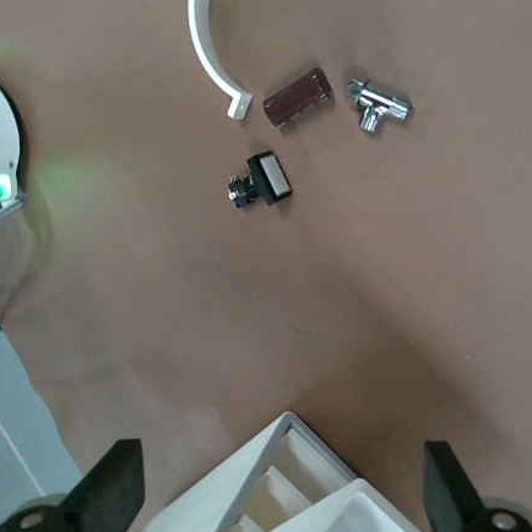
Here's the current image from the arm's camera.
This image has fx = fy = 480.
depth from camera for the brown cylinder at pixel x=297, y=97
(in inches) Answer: 17.3 inches
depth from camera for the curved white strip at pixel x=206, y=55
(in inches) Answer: 18.1 inches
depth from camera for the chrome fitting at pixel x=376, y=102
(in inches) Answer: 16.5 inches
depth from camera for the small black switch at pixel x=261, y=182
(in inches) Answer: 18.6 inches
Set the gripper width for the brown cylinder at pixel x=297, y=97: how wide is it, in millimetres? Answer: 26 millimetres
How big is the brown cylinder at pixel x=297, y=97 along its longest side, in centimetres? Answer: 6.4 centimetres
